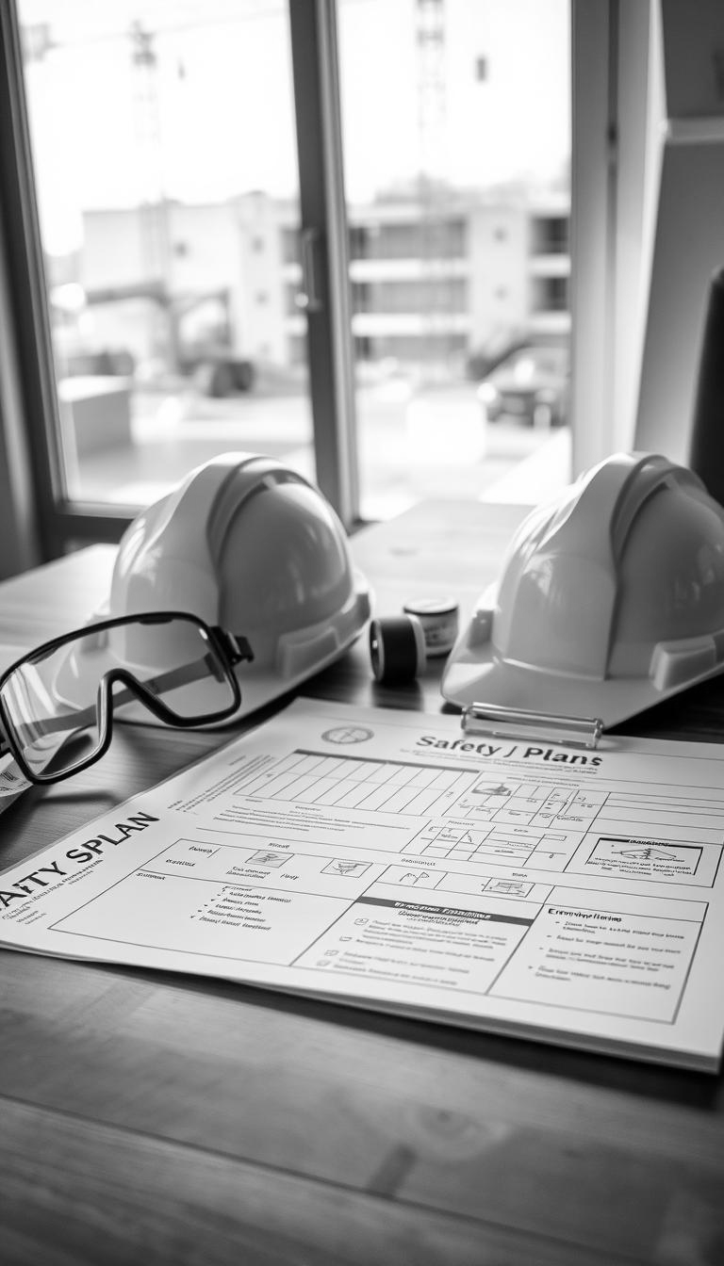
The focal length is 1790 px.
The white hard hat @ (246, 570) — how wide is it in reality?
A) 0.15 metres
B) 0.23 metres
B
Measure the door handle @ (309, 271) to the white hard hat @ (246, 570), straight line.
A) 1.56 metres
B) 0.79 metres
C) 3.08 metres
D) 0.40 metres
A
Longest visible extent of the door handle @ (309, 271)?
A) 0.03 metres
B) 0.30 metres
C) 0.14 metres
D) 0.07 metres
C
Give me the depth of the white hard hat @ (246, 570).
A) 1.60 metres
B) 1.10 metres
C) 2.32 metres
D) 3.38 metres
A
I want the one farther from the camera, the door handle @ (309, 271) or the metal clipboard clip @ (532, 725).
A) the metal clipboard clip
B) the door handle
B
